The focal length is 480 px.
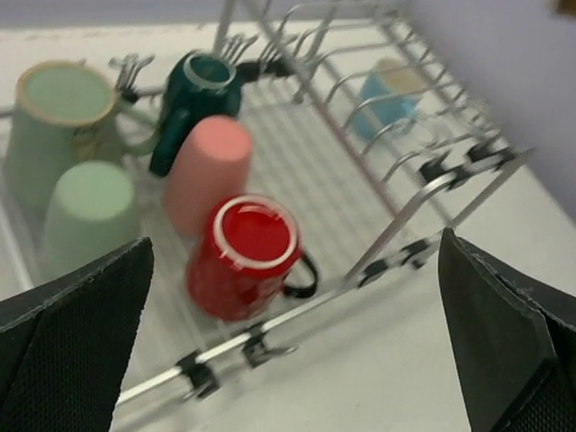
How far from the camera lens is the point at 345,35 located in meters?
0.861

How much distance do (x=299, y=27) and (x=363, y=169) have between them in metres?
0.534

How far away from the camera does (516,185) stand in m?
0.774

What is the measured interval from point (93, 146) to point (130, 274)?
0.992 feet

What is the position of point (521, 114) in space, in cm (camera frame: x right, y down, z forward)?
(43.2, -18.8, 85.1)

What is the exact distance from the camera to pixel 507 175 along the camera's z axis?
0.438m

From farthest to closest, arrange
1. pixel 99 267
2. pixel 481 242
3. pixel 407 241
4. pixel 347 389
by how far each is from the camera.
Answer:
pixel 481 242, pixel 407 241, pixel 347 389, pixel 99 267

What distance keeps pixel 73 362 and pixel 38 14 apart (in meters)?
0.692

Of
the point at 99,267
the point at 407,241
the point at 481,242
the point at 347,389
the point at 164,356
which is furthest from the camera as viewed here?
the point at 481,242

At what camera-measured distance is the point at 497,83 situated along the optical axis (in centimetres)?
87.8

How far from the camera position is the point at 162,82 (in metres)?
0.647

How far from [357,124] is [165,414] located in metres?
0.470

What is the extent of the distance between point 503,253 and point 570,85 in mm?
331

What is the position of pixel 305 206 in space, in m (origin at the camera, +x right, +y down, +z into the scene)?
(0.023, -0.012, 0.605)

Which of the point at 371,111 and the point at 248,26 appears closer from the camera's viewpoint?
the point at 371,111

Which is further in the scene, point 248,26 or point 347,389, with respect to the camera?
point 248,26

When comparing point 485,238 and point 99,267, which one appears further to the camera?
point 485,238

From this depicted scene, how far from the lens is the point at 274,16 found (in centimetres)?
83.6

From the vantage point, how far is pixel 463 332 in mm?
123

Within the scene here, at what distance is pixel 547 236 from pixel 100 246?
65.5 centimetres

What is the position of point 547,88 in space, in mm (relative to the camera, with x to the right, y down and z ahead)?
(454, -223, 799)

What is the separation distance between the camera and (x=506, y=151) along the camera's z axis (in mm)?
377

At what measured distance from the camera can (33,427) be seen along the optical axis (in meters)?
0.092
